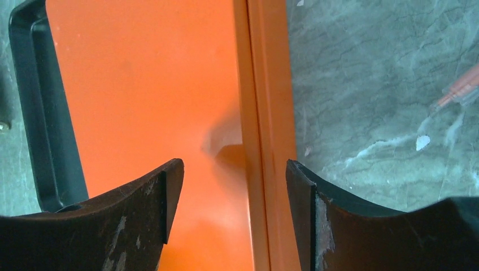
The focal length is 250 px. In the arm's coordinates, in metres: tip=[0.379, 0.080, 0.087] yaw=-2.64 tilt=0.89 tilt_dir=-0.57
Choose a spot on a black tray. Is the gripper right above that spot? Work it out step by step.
Black tray: at (39, 113)
Where the gripper would land: (240, 162)
Error right in the picture: about -0.431 m
Error up in the picture: about 0.022 m
Picture right, in the arm's axes = (cos(yaw), sin(yaw)) = (cos(-2.64), sin(-2.64)) = (-0.877, -0.481)
Picture up, in the arm's axes = (-sin(yaw), cos(yaw)) = (0.481, -0.877)
Move = error right * picture right + error up * picture up = -0.431 * (-0.877, -0.481) + 0.022 * (0.481, -0.877) = (0.389, 0.188) m
Target = tip + move = (0.379, 0.080) + (0.389, 0.188) = (0.768, 0.268) m
Distance to move = sqrt(0.389^2 + 0.188^2) = 0.432 m
Lined up (within 0.02 m)? 0.432 >= 0.02, so no
